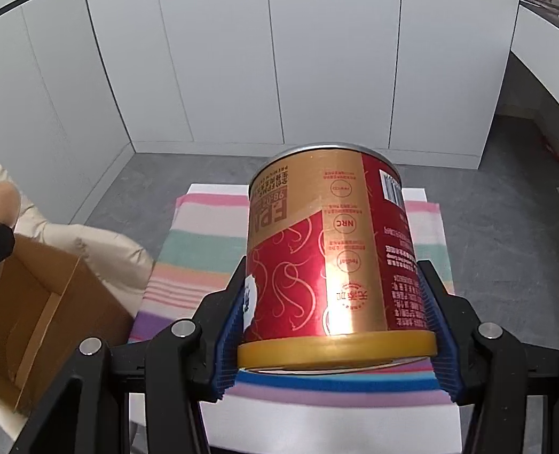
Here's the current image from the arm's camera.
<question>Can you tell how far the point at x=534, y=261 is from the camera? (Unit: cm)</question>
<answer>95 centimeters</answer>
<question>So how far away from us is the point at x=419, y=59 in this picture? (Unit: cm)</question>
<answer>100 centimeters</answer>
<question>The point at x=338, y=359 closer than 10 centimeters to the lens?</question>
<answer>yes</answer>
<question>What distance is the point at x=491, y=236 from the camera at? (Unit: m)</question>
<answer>1.06 meters</answer>
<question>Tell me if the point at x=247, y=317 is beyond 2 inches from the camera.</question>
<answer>yes</answer>
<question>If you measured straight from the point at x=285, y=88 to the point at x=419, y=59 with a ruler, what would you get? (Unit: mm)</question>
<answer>540 millimeters</answer>
